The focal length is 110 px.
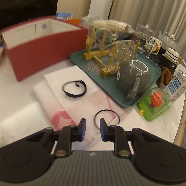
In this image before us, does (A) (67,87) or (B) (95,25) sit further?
(B) (95,25)

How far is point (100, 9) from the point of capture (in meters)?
1.43

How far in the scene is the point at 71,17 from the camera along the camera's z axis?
1387mm

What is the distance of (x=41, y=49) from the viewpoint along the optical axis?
239 millimetres

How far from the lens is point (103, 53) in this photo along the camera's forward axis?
0.37m

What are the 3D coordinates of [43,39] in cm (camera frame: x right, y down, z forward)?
(-12.3, -13.5, 22.2)

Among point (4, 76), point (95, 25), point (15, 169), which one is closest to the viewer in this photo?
point (15, 169)

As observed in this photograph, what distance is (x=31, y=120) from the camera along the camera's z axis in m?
0.19

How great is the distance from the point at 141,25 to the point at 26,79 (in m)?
0.80

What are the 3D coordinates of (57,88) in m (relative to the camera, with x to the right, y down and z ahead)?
(-0.078, -0.011, 0.225)

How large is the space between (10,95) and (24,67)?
82 mm

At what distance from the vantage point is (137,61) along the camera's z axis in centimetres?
25.6

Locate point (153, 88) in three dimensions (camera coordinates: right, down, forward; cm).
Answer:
(14.9, -1.1, 23.4)

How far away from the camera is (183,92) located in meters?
0.25

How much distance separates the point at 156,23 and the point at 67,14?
4.908ft

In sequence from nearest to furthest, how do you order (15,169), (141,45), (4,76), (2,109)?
1. (15,169)
2. (2,109)
3. (4,76)
4. (141,45)

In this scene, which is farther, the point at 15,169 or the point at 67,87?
the point at 67,87

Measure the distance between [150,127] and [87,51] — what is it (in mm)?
314

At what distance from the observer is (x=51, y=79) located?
0.751 feet

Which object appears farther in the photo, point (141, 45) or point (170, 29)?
point (170, 29)

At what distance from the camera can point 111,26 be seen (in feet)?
1.36

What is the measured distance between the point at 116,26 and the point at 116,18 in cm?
174.6

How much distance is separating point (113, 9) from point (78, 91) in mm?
2154
